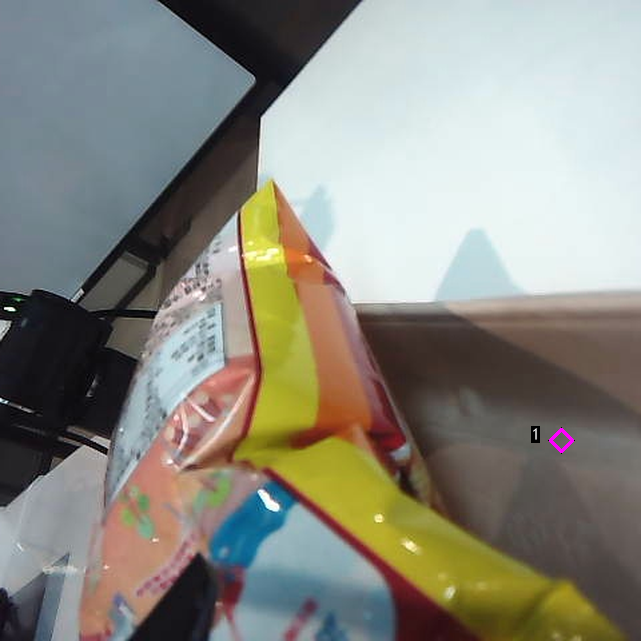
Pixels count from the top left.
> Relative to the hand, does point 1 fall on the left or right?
Easy: right.
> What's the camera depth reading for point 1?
I'd say 0.198m.
